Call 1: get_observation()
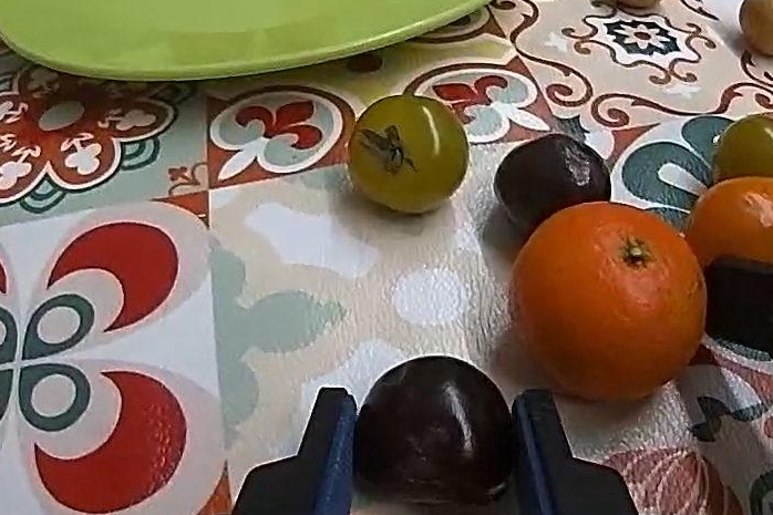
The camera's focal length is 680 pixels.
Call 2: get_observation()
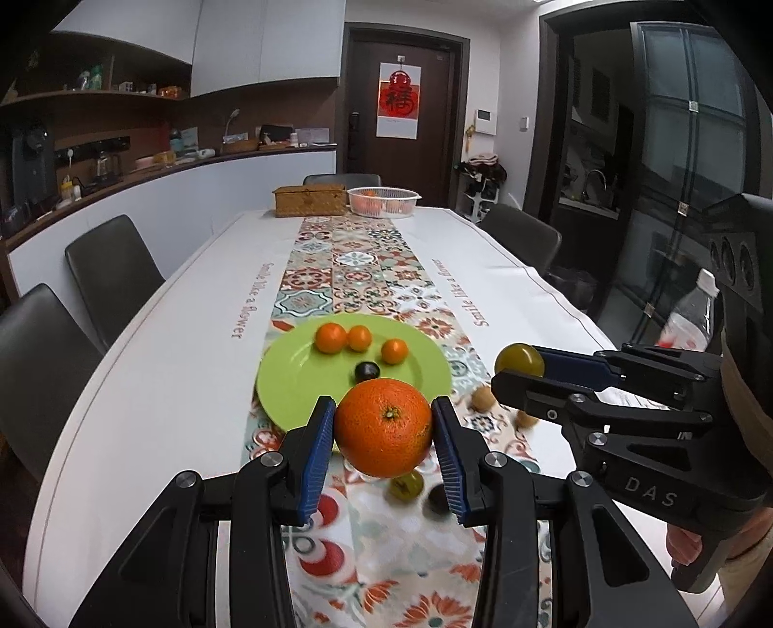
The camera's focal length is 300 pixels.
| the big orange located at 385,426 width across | 3.7 centimetres. |
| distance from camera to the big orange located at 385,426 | 10.2 centimetres. |
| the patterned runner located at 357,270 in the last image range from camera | 59.9 centimetres. |
